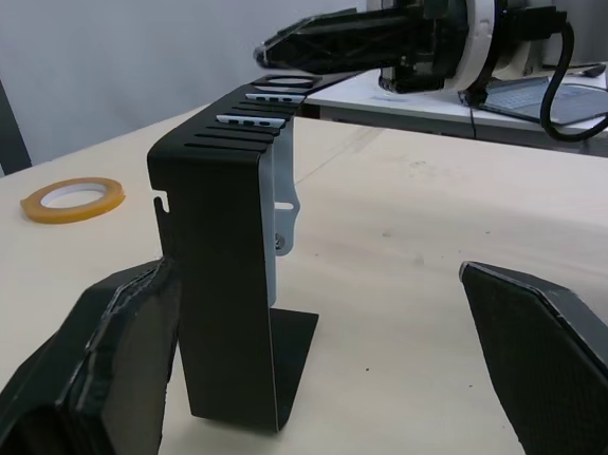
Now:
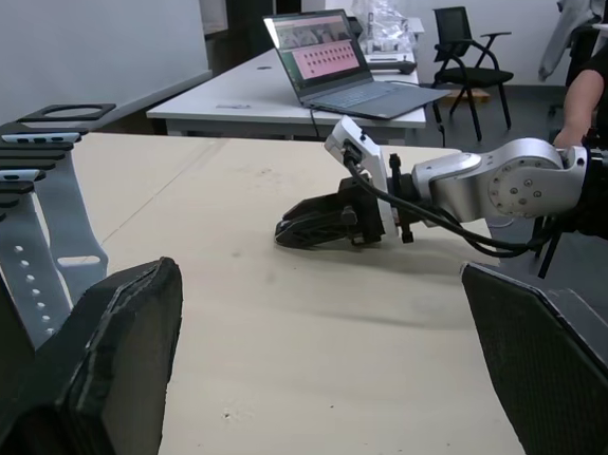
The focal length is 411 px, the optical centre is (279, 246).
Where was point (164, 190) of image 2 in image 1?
[319, 168]
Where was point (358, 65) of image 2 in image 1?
hidden
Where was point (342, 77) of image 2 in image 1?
hidden
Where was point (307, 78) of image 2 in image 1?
hidden
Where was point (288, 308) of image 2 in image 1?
[435, 293]
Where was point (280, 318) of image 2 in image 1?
[427, 300]
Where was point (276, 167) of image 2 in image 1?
[431, 159]
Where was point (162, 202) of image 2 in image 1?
[317, 178]
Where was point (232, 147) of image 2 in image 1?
[386, 136]
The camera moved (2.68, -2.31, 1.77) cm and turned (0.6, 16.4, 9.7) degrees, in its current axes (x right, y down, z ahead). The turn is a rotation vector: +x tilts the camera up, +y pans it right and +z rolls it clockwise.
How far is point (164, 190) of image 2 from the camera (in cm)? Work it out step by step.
In image 1: (319, 168)
Lens distortion: small
With the camera's turn undone = (319, 168) rotated by (-0.6, -16.4, -9.7) degrees = (187, 176)
Parallax in x = 187 − 164 = 23 px
Pixels from centre = 187 − 279 = -92 px
Depth = (focal length × move right − pixels from centre × move ahead) / parallax = (411 × 2.68 − (-92) × 1.77) / 23 = (1101.48 − (-162.84)) / 23 = 1264.32 / 23 = 55.0 cm
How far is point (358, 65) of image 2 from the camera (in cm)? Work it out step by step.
In image 1: hidden, so can't triangulate
Estimated depth ≈ 110.5 cm
